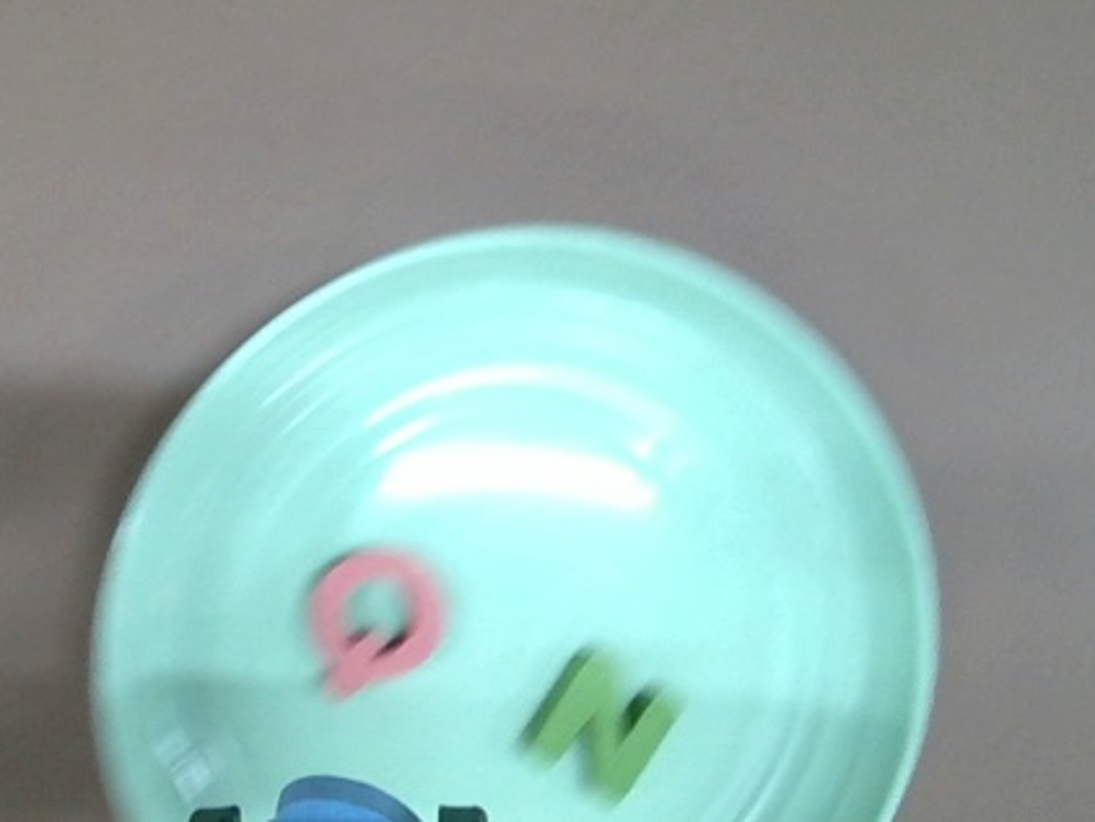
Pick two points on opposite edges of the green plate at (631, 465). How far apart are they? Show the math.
Actual size ≈ 19.3 cm
Opposite edges: (128, 511), (934, 658)
Apparent size = √((934 − 128)² + (658 − 511)²) = 819 px
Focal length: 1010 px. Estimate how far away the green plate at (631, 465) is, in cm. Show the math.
Distance from the camera = focal length × actual size / apparent size = 1010 × 19.3 / 819 = 23.8 cm
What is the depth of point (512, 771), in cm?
24.8
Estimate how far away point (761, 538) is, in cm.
24.9
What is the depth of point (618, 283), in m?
0.234
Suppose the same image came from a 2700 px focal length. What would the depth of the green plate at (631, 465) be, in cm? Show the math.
Distance from the camera = focal length × actual size / apparent size = 2700 × 19.3 / 819 = 63.6 cm
